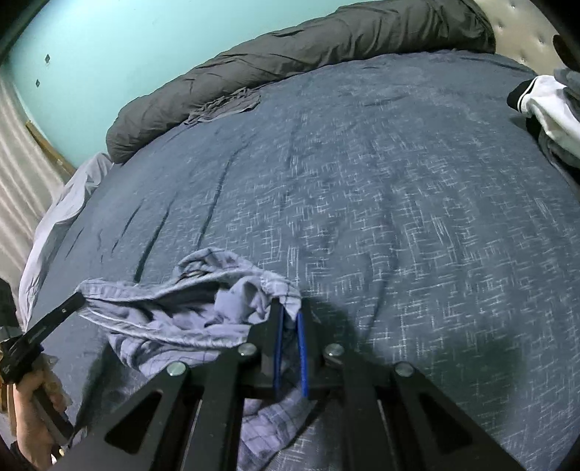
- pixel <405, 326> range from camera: 13 cm
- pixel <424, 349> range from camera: 12 cm
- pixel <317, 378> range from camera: 6 cm
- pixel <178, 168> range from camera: 46 cm
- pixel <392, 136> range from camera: 26 cm
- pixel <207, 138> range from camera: 52 cm
